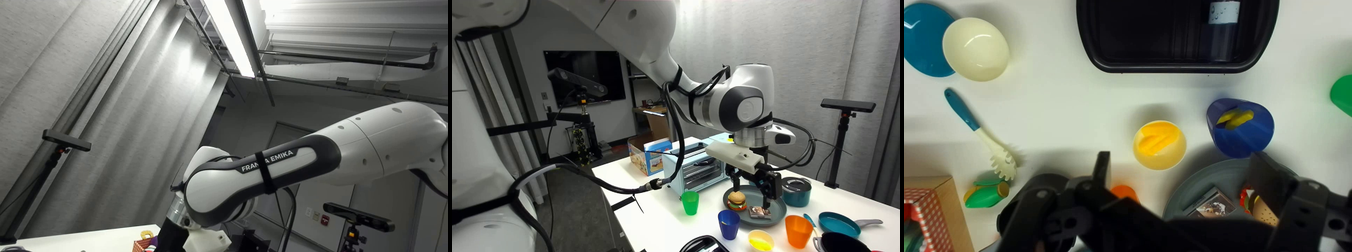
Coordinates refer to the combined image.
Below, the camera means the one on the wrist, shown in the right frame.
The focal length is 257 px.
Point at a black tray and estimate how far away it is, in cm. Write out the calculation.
Position in the image: (1142, 66)
Edges: (1080, 36), (1271, 36)
Size in pixels = 1271 - 1080 = 191 px
Real size: about 25.1 cm
Depth = focal length * real size / size in pixels = 257 * 25.1 / 191 = 33.8 cm
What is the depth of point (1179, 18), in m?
0.356
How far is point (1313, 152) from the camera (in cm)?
42.7
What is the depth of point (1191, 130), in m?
0.414
